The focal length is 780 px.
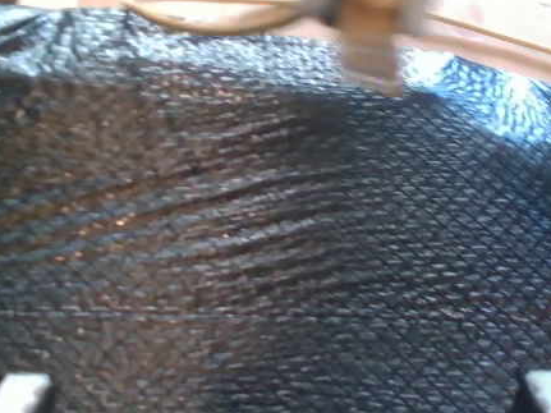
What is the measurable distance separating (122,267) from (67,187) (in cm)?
5.8

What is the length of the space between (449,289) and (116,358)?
0.177 metres

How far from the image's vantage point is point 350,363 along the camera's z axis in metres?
0.391

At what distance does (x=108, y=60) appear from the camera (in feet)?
1.540

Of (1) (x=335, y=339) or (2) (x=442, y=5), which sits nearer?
(1) (x=335, y=339)

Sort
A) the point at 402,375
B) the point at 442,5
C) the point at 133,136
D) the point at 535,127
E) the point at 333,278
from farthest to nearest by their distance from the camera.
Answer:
the point at 442,5, the point at 535,127, the point at 133,136, the point at 333,278, the point at 402,375

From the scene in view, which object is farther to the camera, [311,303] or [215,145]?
[215,145]

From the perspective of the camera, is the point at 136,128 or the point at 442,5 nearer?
the point at 136,128

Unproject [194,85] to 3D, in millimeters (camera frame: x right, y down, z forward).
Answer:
(-48, -73, 469)

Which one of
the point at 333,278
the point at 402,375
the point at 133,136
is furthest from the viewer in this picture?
the point at 133,136

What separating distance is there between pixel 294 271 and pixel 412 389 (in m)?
0.085

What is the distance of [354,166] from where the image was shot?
456mm

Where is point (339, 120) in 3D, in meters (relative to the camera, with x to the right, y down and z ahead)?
(0.039, -0.052, 0.471)

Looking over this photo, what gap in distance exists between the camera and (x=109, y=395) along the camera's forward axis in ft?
1.204

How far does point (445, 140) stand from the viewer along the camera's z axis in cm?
47.4

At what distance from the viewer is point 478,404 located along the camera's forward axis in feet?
1.273

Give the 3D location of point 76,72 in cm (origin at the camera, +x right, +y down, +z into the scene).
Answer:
(-11.7, -7.9, 46.2)

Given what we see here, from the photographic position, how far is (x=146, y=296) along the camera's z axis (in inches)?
15.63

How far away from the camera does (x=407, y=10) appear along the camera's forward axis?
6.51 inches

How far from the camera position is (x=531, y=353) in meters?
0.410

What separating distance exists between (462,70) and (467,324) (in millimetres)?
189

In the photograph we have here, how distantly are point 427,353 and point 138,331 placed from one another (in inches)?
5.74

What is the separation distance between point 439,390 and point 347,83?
0.201 metres
